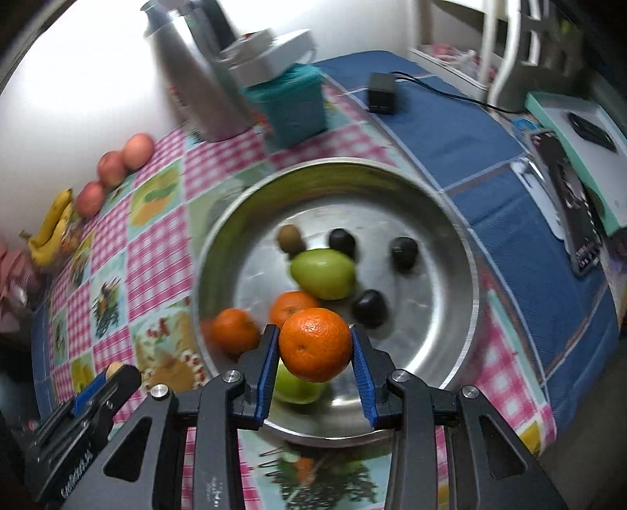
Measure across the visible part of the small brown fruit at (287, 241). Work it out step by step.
Real size ~ 2.1 cm
Edges: (279, 247), (301, 234)
Apparent size = sqrt((301 - 279)**2 + (247 - 234)**2) = 26 px
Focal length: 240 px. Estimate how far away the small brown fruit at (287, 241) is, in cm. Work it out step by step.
Depth = focal length * real size / apparent size = 240 * 2.1 / 26 = 19.4 cm
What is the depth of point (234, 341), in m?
0.174
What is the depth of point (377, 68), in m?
0.314
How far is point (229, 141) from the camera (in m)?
0.303
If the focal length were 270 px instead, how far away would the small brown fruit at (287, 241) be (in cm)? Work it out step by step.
Depth = focal length * real size / apparent size = 270 * 2.1 / 26 = 21.8 cm
